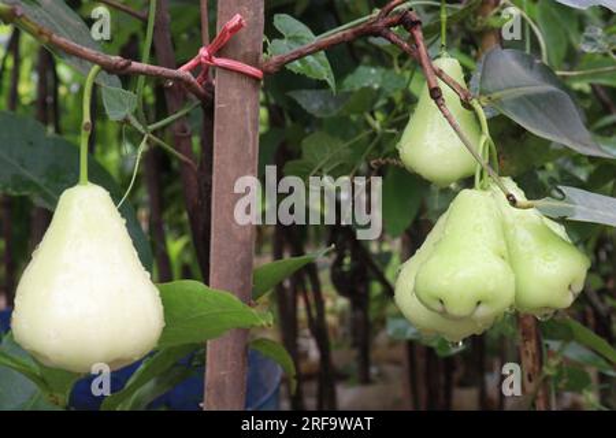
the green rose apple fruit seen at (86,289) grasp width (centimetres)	5.4
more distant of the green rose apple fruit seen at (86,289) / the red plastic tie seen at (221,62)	red plastic tie
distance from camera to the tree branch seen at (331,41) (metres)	0.576
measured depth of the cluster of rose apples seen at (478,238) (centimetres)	54.8
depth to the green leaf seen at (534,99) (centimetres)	59.7
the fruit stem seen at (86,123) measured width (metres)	0.003
